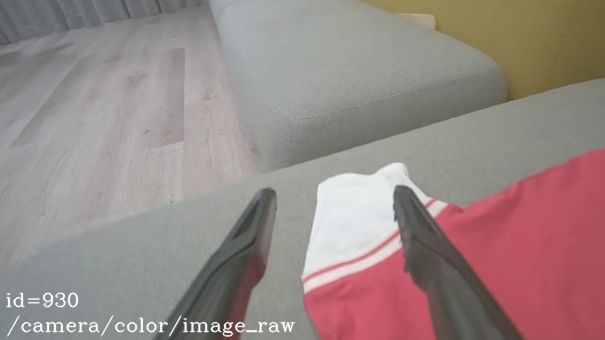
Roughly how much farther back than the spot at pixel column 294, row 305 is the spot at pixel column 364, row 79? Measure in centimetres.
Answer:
35.8 centimetres
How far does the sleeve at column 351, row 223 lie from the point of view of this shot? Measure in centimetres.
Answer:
26.9 centimetres
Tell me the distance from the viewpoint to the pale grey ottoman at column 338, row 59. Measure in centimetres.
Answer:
66.1 centimetres
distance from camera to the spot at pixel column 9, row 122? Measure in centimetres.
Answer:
151.2 centimetres
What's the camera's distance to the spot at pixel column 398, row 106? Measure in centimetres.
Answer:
57.3 centimetres
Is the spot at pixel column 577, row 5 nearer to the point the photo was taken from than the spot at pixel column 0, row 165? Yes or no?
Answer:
yes
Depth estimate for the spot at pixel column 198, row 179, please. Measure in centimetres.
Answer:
98.5 centimetres
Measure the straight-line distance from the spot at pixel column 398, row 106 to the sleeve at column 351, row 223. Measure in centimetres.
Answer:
37.9 centimetres
